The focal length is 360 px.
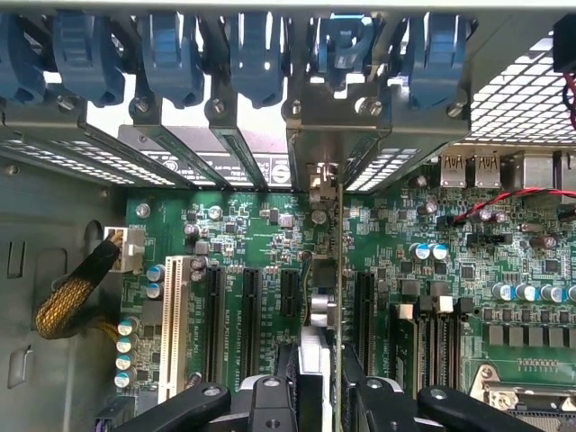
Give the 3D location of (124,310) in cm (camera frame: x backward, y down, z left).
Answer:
(-19.8, 5.1, 9.2)

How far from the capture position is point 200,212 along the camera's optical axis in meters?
0.202

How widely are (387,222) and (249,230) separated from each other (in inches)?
3.06

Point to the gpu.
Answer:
(338,256)

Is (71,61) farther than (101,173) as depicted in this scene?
No

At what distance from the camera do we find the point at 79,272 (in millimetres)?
138

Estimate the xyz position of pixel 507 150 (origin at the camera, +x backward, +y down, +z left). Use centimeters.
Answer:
(-17.2, -3.4, -10.8)

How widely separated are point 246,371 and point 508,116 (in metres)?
0.174

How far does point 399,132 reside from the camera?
93 millimetres

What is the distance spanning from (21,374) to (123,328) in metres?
0.054

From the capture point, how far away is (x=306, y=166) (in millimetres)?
136

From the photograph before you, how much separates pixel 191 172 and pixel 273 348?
10.5 cm

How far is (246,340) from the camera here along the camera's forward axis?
7.69 inches

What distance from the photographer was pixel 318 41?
85mm

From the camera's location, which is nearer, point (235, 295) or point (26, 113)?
point (26, 113)

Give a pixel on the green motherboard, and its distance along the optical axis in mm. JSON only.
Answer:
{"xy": [252, 235], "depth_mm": 201}

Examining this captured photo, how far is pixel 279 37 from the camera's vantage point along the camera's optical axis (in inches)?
3.11

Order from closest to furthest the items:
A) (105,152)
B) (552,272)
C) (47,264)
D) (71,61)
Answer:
(71,61)
(105,152)
(47,264)
(552,272)

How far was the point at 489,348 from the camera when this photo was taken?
19.2 cm
